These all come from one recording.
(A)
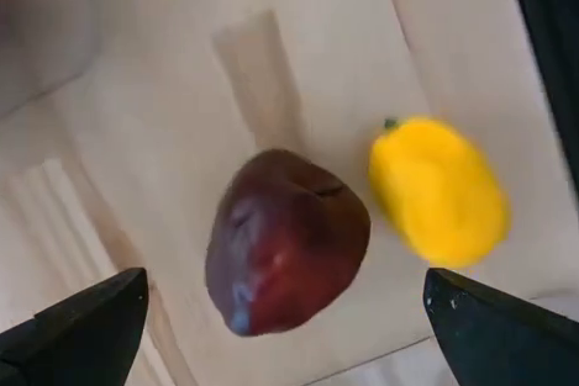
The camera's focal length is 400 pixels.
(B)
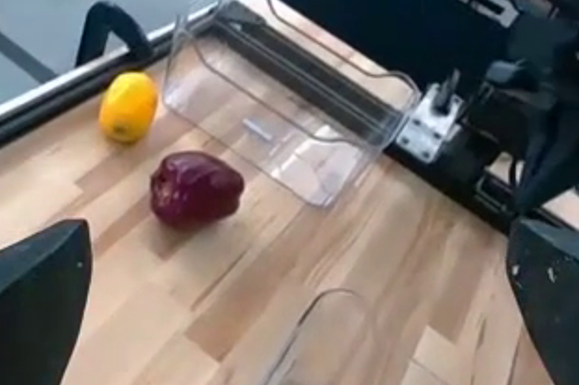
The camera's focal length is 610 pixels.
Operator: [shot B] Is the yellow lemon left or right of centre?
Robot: left
